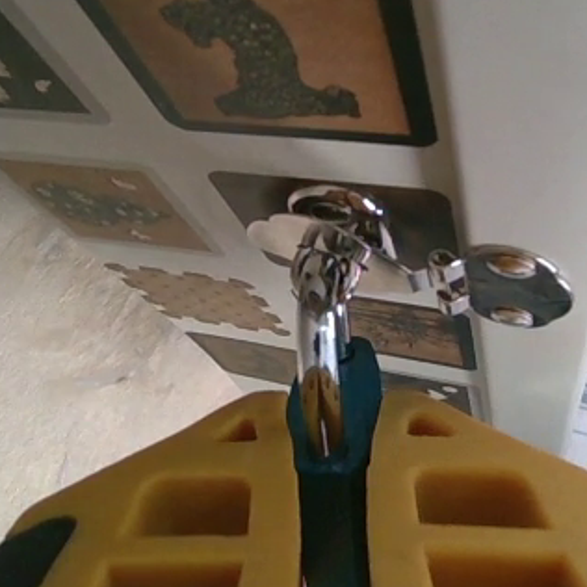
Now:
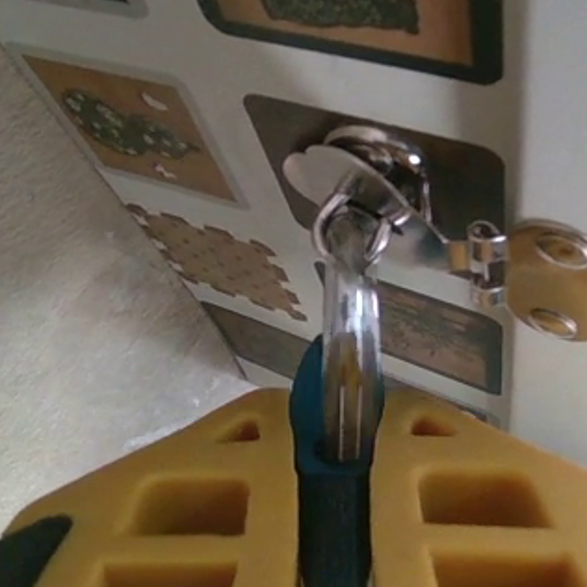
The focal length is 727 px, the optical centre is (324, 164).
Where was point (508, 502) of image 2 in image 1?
on the gripper
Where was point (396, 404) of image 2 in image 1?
on the gripper
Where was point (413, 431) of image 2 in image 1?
on the gripper
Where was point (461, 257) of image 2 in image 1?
moved
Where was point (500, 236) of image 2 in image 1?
moved
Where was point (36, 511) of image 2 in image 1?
on the gripper
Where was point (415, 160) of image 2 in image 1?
moved
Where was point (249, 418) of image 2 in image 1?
on the gripper
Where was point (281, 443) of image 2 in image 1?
on the gripper
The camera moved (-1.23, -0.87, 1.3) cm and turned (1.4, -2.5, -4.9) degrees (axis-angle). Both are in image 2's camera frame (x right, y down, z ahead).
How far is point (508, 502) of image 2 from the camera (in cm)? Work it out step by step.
Same point in image 1: it moves with the camera, so can't triangulate
Depth ~ 7.1 cm
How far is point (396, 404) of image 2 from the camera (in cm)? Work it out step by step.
Same point in image 1: it moves with the camera, so can't triangulate
Depth ~ 8.6 cm
